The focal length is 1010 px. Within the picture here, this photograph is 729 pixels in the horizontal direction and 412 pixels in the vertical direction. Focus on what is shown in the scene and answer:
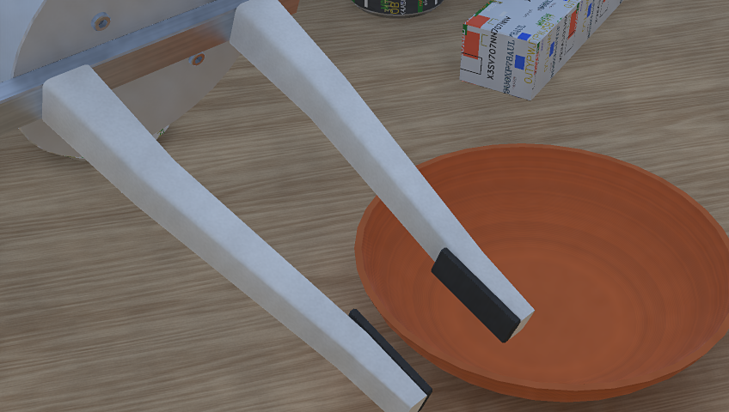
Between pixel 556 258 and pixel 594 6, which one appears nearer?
pixel 556 258

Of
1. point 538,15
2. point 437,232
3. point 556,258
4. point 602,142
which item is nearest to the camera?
point 437,232

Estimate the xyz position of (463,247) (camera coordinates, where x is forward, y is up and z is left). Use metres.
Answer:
(0.246, -0.010, -0.024)

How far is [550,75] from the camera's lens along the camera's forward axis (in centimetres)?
60.1

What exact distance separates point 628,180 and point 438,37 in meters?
0.220

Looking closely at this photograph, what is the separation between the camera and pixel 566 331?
0.427m

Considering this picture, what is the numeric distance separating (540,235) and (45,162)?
26.1 centimetres

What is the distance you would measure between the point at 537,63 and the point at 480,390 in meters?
0.234

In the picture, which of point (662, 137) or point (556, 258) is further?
point (662, 137)

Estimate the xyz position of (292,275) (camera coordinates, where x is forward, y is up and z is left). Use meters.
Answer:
(0.227, -0.016, 0.016)

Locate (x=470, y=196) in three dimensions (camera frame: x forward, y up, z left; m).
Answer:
(0.476, 0.005, -0.050)

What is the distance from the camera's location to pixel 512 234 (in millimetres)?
474

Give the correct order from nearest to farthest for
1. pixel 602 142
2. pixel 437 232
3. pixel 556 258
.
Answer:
pixel 437 232
pixel 556 258
pixel 602 142

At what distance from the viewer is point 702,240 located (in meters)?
0.433

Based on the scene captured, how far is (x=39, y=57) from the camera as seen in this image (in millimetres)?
244

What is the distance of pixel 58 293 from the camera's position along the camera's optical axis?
1.484 ft

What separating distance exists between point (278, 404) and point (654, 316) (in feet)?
0.534

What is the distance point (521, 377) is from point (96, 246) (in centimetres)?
20.9

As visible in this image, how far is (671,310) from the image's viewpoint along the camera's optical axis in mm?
426

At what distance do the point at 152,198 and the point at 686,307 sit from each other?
10.42 inches

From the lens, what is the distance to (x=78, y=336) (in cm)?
43.1

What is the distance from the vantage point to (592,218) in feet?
1.546

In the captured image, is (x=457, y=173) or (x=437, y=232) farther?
(x=457, y=173)
